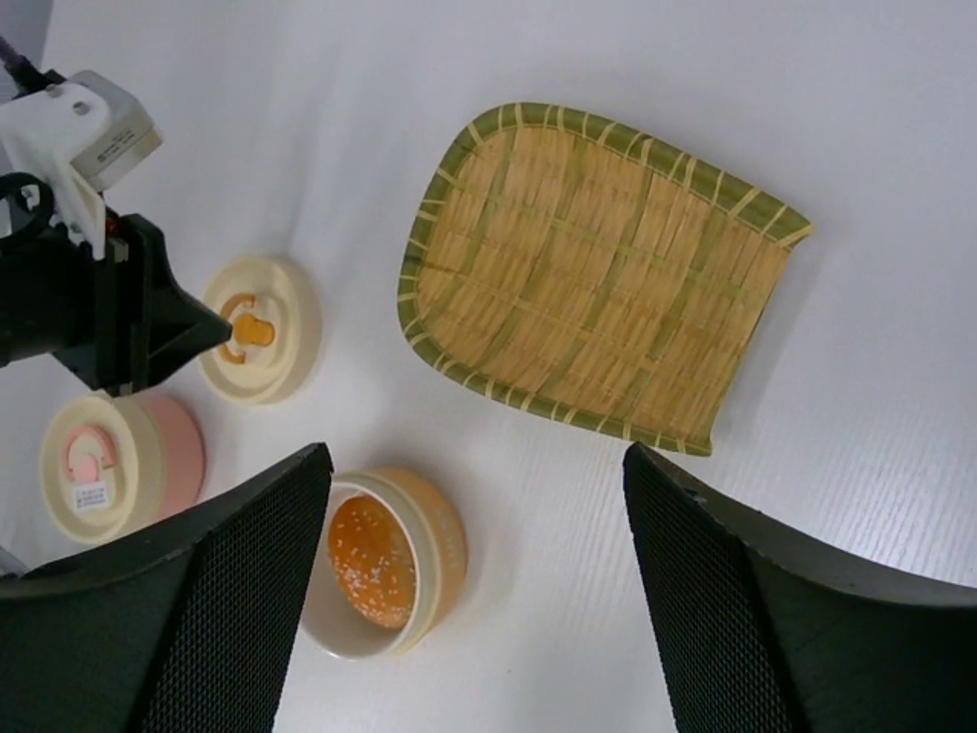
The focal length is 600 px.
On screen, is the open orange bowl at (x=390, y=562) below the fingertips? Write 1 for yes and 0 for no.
1

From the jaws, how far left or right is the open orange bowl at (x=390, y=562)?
5.4 cm to the left

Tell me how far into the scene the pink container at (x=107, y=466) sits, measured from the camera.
45.1 cm

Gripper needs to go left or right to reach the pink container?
left

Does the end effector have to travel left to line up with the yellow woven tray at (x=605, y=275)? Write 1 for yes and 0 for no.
0

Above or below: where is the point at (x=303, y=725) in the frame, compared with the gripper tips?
below

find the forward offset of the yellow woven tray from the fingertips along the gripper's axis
18.5 cm

